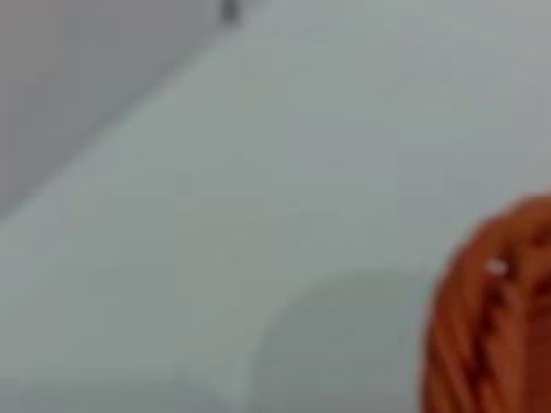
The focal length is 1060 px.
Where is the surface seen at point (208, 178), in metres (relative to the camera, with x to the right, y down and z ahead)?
(-0.024, -0.010, 0.379)

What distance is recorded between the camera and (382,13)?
0.424 meters

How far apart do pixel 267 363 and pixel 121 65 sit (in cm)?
11.2

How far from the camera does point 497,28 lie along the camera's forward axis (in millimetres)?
426

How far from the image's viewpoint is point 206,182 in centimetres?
37.8

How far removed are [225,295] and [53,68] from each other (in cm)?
9.3

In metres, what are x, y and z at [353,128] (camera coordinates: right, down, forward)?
(0.028, -0.028, 0.396)

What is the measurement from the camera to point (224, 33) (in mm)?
398

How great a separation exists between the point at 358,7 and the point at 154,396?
0.580 feet

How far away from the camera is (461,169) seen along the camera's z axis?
39.2 centimetres

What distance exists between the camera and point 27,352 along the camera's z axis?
0.339m

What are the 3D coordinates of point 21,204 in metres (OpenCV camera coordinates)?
(-0.087, -0.001, 0.361)

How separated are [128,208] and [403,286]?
0.098 metres

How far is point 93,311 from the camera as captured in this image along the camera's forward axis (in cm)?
34.8

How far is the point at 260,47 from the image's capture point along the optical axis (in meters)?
0.408

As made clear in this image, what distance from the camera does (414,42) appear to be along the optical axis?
41.9cm

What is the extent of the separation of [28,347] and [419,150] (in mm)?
157

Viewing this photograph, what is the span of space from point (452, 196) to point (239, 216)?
0.248ft
